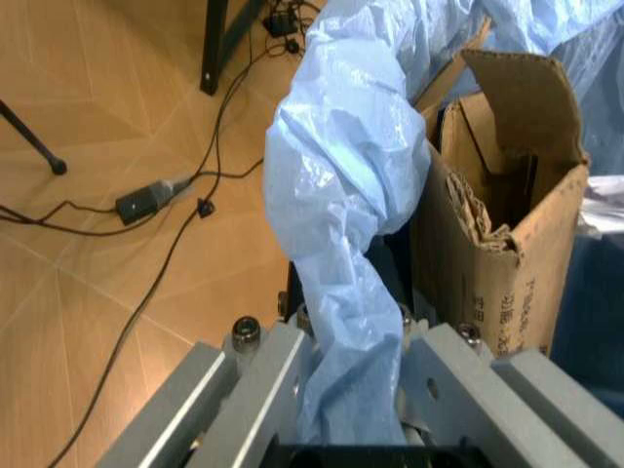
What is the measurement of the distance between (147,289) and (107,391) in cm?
19.3

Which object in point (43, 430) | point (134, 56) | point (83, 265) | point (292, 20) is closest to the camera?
point (43, 430)

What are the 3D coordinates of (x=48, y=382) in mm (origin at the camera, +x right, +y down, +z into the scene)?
(-545, 228, 649)

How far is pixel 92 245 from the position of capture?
78.9cm

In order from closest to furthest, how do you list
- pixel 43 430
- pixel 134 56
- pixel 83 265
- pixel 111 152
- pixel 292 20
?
pixel 43 430
pixel 83 265
pixel 111 152
pixel 134 56
pixel 292 20

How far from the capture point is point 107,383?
0.685 meters

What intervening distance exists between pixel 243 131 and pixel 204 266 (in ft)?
1.432

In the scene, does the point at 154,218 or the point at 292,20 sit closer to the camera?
the point at 154,218

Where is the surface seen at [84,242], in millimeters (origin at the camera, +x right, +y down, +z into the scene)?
(-568, 12, 786)

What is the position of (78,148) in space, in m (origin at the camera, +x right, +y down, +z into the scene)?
(-0.657, -0.186, 0.884)

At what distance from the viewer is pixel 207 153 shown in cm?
103.4

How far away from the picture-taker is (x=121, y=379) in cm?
69.7

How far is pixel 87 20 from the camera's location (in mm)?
1090

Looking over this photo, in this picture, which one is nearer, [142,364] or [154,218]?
[142,364]

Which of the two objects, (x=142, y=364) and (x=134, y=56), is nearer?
(x=142, y=364)

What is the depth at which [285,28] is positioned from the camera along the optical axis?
4.835ft

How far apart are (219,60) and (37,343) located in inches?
31.75

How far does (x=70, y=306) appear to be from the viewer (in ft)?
2.357

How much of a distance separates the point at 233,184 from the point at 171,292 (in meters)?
0.332

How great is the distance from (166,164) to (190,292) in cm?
33.1

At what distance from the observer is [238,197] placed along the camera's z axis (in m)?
1.007

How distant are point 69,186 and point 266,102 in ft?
2.256

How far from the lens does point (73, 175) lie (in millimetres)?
847
